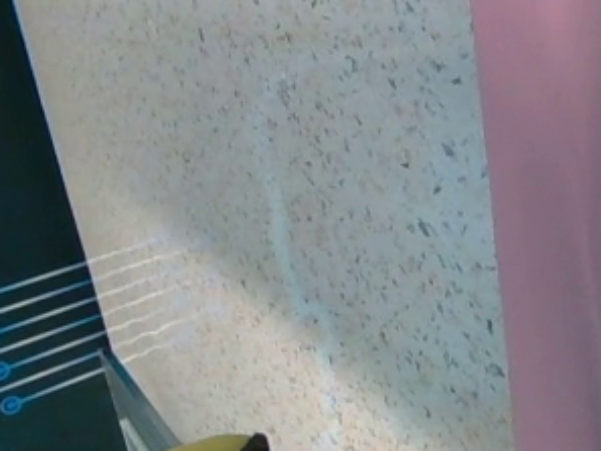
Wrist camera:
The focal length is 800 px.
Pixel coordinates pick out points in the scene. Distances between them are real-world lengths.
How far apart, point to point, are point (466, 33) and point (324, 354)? 0.154 meters
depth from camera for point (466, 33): 0.156 meters
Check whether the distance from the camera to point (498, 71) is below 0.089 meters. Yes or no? No
